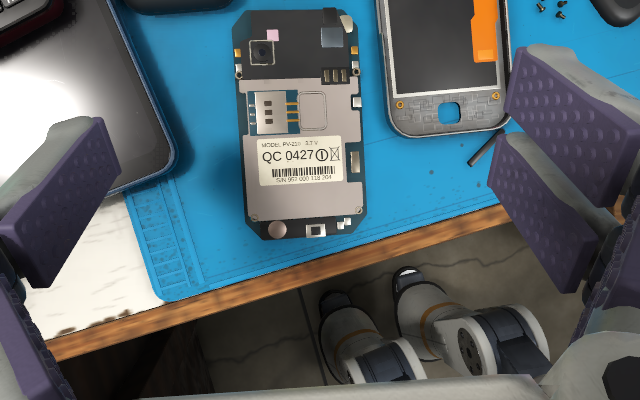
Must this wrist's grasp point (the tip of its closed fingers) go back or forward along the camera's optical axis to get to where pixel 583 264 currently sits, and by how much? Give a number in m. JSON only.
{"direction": "back", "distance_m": 0.028}

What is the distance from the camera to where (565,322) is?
1068 mm

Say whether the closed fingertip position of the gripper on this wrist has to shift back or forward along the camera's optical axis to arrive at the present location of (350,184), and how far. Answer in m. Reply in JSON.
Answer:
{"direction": "forward", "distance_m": 0.062}

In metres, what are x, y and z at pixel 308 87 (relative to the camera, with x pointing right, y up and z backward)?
(-0.005, 0.046, -0.186)

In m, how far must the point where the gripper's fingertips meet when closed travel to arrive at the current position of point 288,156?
0.058

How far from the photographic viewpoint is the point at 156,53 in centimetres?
17.9

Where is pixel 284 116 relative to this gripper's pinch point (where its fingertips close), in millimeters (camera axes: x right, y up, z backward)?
(-11, 16, -55)

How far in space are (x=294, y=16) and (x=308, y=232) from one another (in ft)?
0.290

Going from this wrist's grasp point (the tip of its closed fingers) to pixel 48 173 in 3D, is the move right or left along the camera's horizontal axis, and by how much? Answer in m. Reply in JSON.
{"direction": "left", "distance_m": 0.058}

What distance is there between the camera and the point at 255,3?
0.601ft

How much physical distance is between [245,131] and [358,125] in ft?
0.154

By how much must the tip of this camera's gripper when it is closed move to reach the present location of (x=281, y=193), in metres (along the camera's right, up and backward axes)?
(-0.013, -0.015, -0.058)

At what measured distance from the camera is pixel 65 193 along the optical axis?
10.6cm

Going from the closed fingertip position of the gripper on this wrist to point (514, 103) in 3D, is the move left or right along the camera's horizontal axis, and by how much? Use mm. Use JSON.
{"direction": "right", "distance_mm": 56}

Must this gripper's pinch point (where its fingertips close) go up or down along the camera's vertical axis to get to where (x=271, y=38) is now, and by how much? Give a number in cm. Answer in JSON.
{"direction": "up", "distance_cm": 4.7}

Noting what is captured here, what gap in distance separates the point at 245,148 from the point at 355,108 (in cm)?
4.9

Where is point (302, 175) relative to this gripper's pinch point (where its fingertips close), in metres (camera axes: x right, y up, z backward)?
(-0.004, -0.008, -0.058)

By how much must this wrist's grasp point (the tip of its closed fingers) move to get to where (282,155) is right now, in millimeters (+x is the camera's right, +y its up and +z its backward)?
(-12, 1, -57)

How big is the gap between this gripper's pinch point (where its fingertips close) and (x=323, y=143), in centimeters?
5.9

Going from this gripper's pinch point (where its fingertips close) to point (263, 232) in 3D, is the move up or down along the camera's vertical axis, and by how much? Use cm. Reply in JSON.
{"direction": "down", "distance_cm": 3.1}
